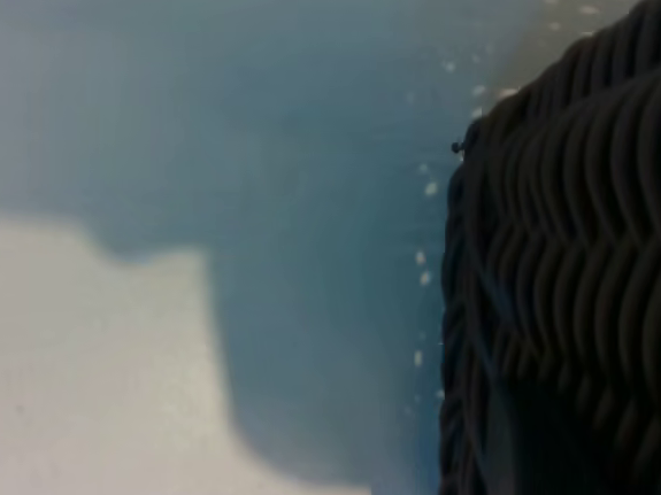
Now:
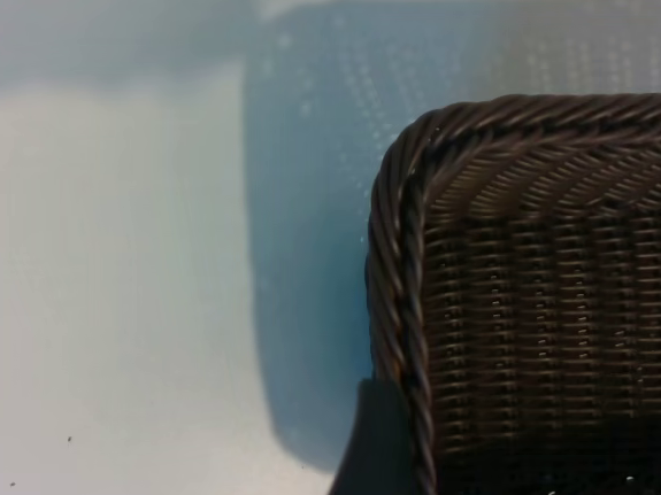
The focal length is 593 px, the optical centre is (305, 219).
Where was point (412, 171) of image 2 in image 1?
moved
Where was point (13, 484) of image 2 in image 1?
out of view
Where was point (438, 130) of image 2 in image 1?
moved
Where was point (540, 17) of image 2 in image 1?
out of view
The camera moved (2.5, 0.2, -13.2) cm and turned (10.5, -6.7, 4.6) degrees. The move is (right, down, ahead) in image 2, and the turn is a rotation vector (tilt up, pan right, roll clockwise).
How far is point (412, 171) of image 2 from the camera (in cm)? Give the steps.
Same point in image 1: it moved, so can't triangulate
Depth ≈ 12.4 cm
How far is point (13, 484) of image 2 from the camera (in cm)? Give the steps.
Same point in image 1: out of view, so can't triangulate
Depth ≈ 15.3 cm
